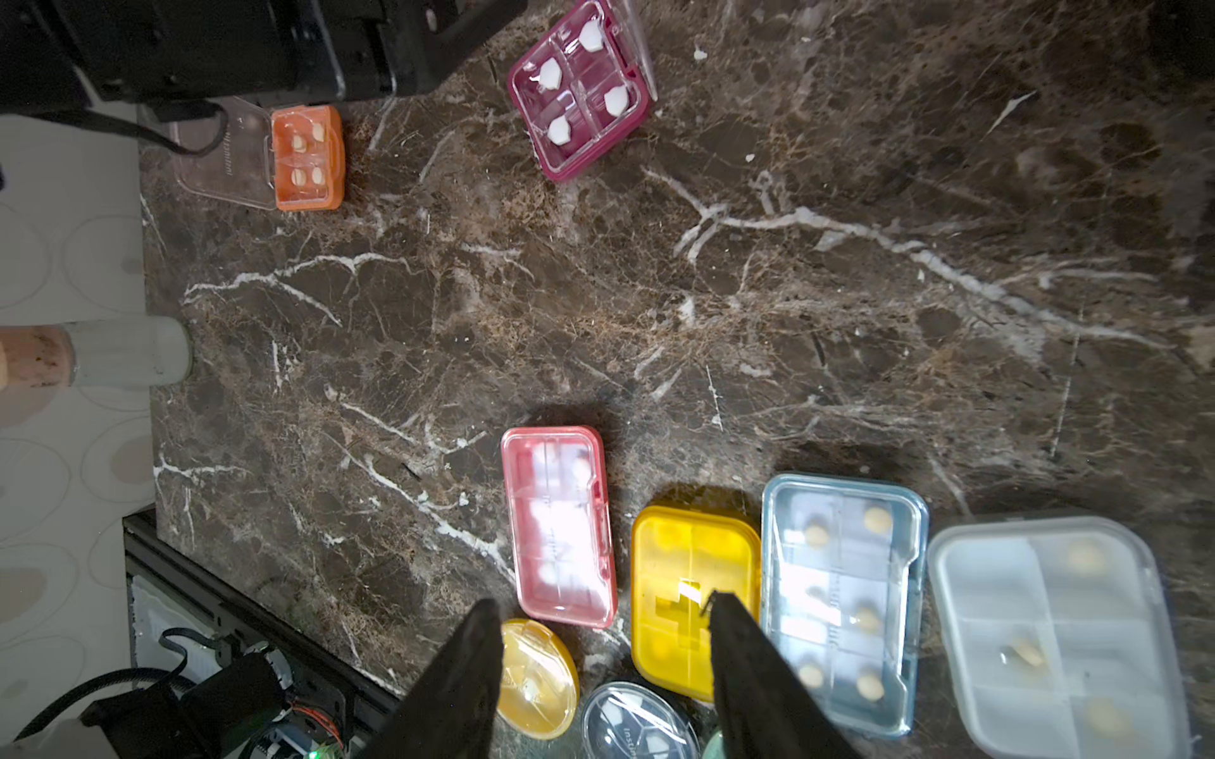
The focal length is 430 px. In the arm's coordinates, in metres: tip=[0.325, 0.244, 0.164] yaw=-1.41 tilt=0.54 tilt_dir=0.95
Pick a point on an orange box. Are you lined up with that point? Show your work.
Orange box: pixel (309, 151)
Spot straight below the gripper: (716, 449)
Offset right in the picture ≈ -0.307 m
Offset up in the picture ≈ 0.189 m
Picture right, in the arm's axes = (cos(yaw), sin(yaw)) = (cos(-1.41), sin(-1.41)) = (0.160, -0.987)
Picture up, in the arm's axes = (-sin(yaw), cos(yaw)) = (0.987, 0.160)
Move = offset right × picture right + offset up × picture up = -0.307 × (0.160, -0.987) + 0.189 × (0.987, 0.160) = (0.137, 0.333) m
Target = tip + move = (0.325, 0.244) + (0.137, 0.333) = (0.462, 0.577) m
Length of the move = √(0.137² + 0.333²) = 0.360 m
Lined up (within 0.02 m)? 0.360 ≥ 0.02, so no
